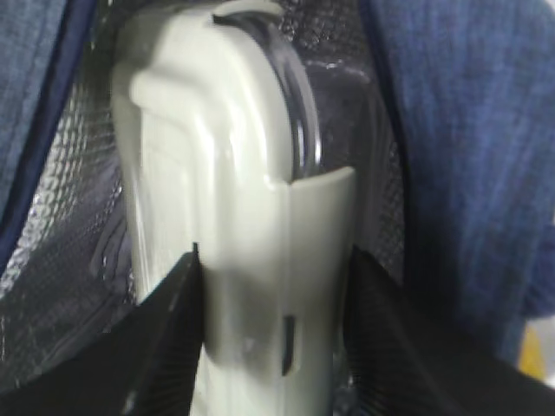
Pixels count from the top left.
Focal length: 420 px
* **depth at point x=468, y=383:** 0.063 m
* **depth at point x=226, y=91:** 0.090 m
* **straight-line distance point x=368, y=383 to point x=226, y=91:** 0.071 m
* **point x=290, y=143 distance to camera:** 0.087 m
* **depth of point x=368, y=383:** 0.095 m
